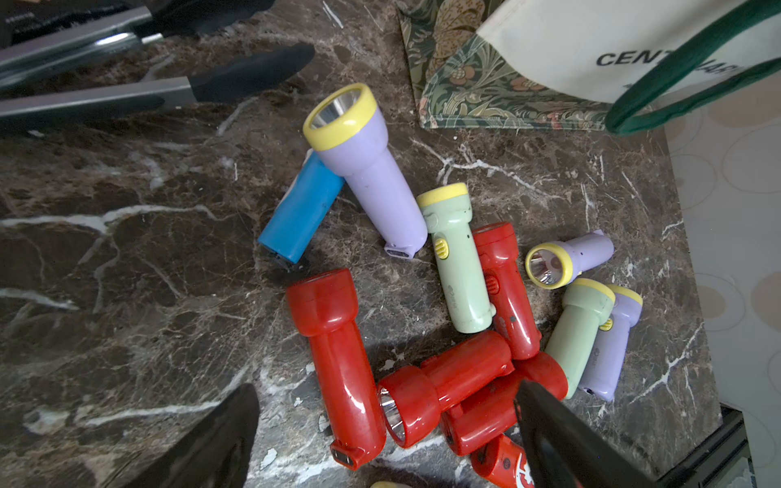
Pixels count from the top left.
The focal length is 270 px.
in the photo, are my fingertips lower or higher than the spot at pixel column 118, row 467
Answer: higher
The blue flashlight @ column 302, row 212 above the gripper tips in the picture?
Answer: yes
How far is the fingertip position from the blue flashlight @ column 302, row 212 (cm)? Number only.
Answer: 12.3
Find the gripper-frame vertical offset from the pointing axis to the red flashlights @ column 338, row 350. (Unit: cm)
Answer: 5.1 down
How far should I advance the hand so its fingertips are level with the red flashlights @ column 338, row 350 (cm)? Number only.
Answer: 6.8
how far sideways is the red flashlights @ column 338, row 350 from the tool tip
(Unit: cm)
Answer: 3.2 left
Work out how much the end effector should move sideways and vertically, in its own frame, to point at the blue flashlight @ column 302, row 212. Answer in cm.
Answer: 5.5 left, then 2.4 up
